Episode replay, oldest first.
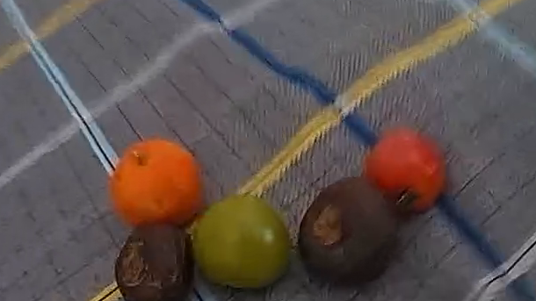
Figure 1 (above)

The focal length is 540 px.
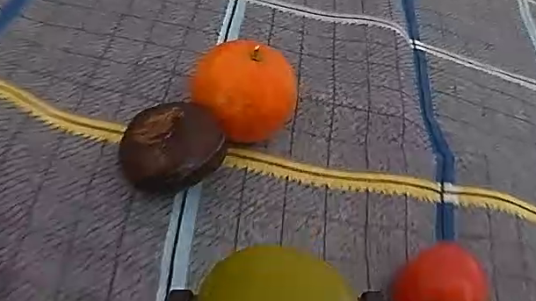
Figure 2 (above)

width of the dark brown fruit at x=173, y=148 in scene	3.8 centimeters.
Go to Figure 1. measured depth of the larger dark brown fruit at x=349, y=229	19.5 centimeters.
